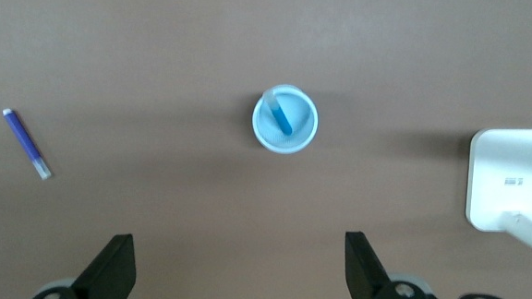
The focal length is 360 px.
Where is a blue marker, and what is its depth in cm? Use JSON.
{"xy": [9, 115], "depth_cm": 59.7}
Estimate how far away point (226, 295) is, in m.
0.633
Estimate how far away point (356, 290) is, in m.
0.132
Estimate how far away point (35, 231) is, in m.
0.634
